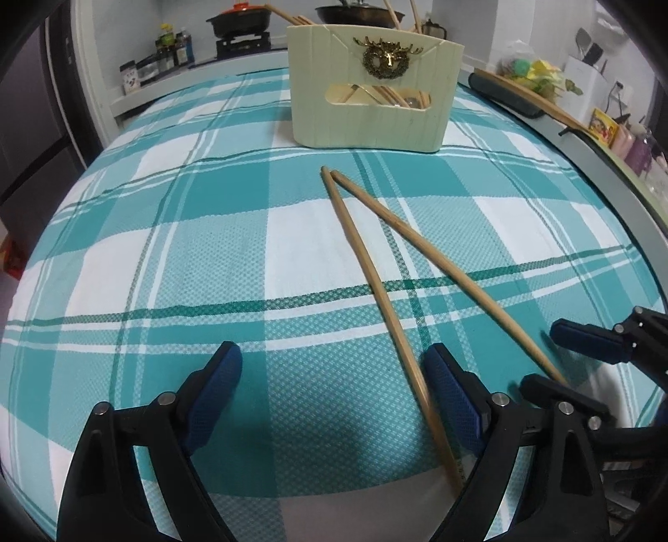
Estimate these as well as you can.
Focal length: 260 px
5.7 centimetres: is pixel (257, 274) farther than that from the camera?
yes

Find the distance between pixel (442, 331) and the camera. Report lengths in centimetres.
~12 centimetres

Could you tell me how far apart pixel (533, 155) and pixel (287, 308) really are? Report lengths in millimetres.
~415 millimetres

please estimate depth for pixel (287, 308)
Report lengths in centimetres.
~13 centimetres

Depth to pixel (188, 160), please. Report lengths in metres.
~0.22 metres

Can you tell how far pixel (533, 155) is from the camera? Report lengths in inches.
~11 inches

